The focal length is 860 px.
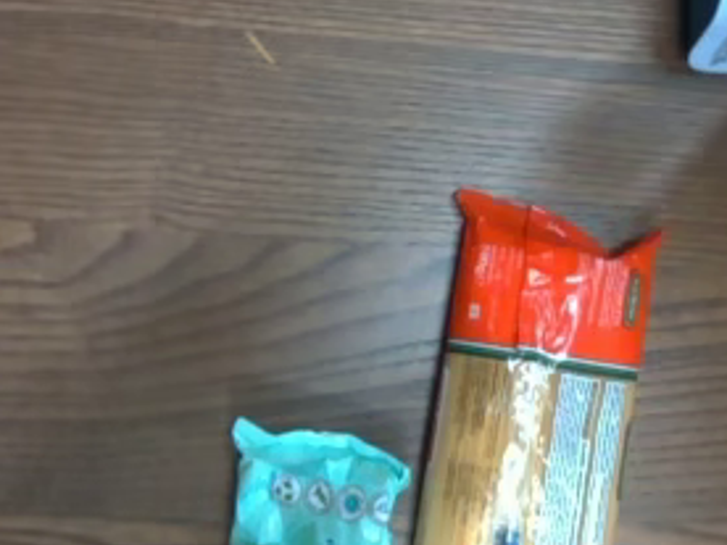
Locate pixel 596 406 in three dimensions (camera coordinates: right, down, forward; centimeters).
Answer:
(9.7, 5.6, 34.4)

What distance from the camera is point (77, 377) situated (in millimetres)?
380

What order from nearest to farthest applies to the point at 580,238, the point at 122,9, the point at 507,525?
1. the point at 507,525
2. the point at 580,238
3. the point at 122,9

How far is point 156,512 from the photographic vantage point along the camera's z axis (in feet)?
1.231

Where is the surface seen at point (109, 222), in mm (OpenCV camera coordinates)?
(-105, -20, 386)

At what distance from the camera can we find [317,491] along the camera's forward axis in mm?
355

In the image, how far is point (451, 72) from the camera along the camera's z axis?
391mm

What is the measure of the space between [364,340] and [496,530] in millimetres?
101

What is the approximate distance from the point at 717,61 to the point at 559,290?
0.132m

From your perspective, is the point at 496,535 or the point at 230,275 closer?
the point at 496,535

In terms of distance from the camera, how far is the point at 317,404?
378 mm

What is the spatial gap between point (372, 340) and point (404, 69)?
0.121 meters

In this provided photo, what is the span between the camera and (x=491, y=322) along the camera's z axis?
351 millimetres

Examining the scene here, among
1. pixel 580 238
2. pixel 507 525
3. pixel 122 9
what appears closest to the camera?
pixel 507 525

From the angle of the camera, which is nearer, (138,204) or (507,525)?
(507,525)

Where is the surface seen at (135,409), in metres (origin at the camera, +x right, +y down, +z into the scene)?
(-0.095, 0.059, 0.379)

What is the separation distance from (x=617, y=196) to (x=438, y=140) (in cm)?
8.6

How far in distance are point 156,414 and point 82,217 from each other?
0.089 meters

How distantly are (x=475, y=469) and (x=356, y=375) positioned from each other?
6.9 cm

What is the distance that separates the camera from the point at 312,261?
1.259 ft

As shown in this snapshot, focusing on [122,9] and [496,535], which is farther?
[122,9]

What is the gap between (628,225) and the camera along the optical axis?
0.384 metres

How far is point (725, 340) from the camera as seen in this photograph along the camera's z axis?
380mm
